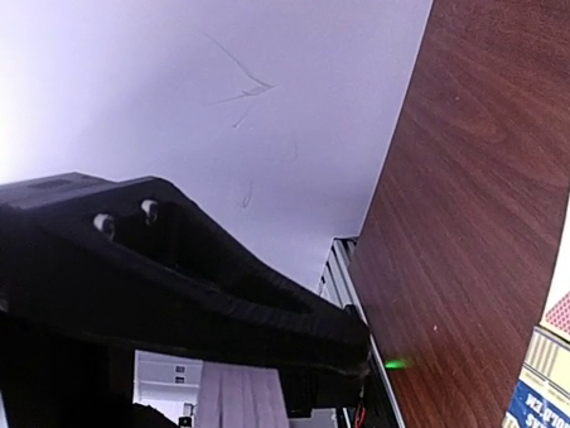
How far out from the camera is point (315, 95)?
493 millimetres

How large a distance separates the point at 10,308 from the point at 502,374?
11.46 inches

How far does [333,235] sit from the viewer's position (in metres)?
0.628

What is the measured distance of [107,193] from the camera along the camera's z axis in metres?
0.097

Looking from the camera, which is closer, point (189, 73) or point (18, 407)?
point (18, 407)

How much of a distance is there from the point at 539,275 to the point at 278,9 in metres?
0.367

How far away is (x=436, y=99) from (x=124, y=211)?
35.6 centimetres

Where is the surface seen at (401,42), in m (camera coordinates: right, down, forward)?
(0.132, -0.197, 0.451)

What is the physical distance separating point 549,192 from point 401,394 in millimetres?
250

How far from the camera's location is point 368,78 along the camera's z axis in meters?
0.480

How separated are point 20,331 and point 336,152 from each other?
48.7 centimetres

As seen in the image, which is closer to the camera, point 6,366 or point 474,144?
point 6,366

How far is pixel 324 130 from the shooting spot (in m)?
0.522

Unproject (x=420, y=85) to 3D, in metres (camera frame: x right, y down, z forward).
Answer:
(0.140, -0.134, 0.415)

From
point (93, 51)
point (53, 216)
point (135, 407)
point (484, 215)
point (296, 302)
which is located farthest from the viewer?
point (93, 51)

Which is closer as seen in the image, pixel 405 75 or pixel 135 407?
pixel 135 407

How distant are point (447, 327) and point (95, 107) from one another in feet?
1.498

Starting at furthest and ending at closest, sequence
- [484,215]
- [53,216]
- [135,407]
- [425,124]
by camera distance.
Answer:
[425,124] > [484,215] > [135,407] > [53,216]

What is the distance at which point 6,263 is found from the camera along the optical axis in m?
0.070

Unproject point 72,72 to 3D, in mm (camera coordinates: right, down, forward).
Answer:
(-254, -171, 452)

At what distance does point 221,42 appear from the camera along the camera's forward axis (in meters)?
0.452

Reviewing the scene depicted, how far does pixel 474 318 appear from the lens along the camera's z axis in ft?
0.977

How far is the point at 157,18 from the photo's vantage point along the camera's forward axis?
42.8cm
